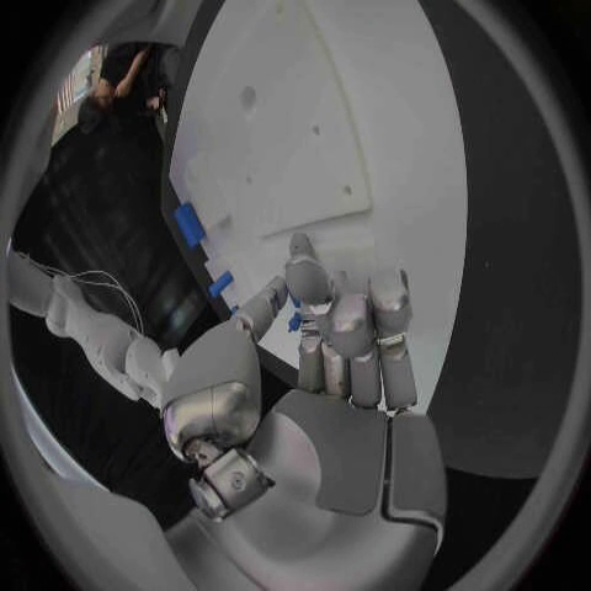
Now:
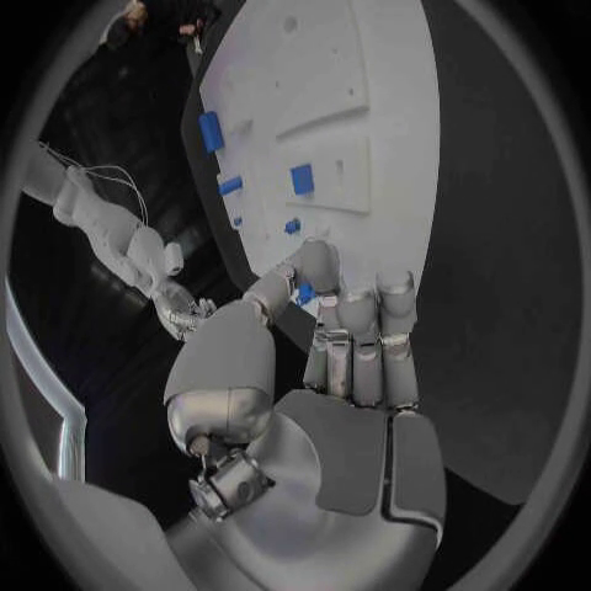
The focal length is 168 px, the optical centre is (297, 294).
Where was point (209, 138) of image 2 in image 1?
[189, 233]
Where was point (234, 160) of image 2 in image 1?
[220, 255]
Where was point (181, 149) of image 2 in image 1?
[166, 230]
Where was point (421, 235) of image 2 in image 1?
[440, 331]
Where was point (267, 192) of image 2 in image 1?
[263, 288]
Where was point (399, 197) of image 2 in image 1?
[415, 300]
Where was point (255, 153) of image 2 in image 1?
[241, 249]
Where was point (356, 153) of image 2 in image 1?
[363, 263]
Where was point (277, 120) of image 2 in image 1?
[260, 220]
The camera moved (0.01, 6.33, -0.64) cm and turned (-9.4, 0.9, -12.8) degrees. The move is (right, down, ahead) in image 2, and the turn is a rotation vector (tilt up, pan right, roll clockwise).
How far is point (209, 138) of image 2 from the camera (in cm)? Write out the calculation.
In image 1: (189, 233)
Lens distortion: too large to triangulate
Estimated depth ≈ 21.6 cm
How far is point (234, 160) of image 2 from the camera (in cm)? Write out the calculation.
In image 1: (220, 255)
Lens distortion: too large to triangulate
Estimated depth ≈ 24.4 cm
